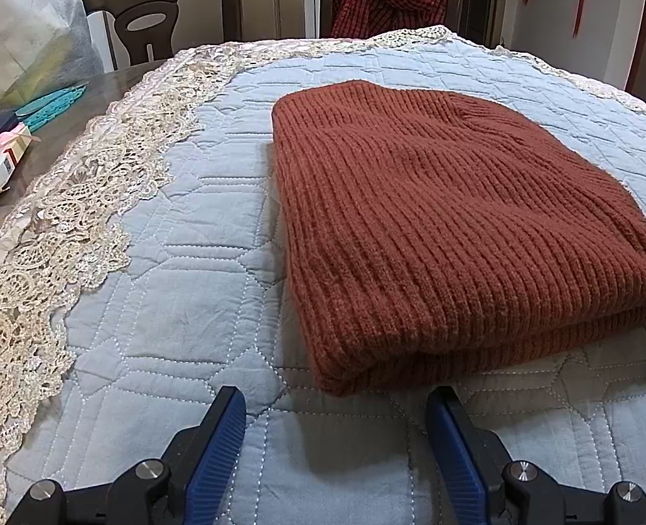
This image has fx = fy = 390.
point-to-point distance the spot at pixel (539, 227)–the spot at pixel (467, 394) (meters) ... 0.064
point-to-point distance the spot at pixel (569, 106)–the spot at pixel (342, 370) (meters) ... 0.415
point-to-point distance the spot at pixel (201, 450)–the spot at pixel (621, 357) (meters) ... 0.163
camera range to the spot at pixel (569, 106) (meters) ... 0.343
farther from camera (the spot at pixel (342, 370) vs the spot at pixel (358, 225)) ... spot at pixel (358, 225)
